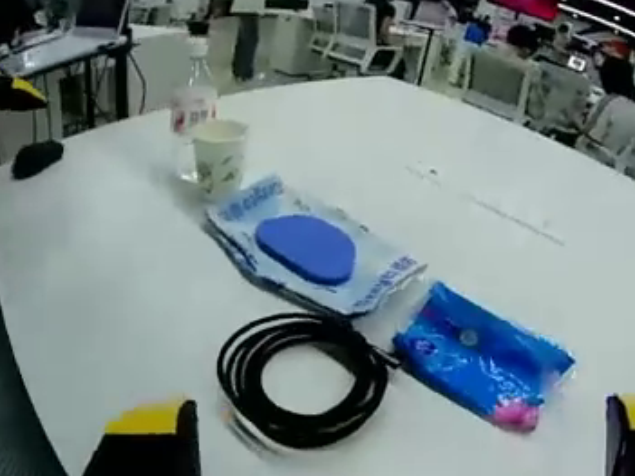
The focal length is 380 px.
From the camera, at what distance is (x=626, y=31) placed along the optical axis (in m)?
3.64

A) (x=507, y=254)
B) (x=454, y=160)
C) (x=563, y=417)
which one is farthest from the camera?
(x=454, y=160)

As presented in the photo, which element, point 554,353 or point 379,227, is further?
point 379,227

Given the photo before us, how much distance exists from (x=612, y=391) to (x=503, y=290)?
15.9 cm

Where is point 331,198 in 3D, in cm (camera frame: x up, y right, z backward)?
(5.1, 1.8, -48.8)

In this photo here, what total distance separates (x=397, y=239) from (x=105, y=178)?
409 mm

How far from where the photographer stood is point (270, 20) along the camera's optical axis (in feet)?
14.24

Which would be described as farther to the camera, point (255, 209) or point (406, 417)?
point (255, 209)

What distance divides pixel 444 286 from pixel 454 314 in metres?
0.02

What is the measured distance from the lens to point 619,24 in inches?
144.59

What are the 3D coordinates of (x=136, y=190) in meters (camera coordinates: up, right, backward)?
(0.060, -0.240, -0.460)

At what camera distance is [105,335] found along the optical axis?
276 mm

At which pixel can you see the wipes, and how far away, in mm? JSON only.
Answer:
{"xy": [310, 250], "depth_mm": 377}

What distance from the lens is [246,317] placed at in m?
0.31

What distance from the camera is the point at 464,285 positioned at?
367 millimetres

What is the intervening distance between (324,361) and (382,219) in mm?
225

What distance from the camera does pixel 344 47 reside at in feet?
9.93

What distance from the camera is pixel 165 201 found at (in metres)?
0.45
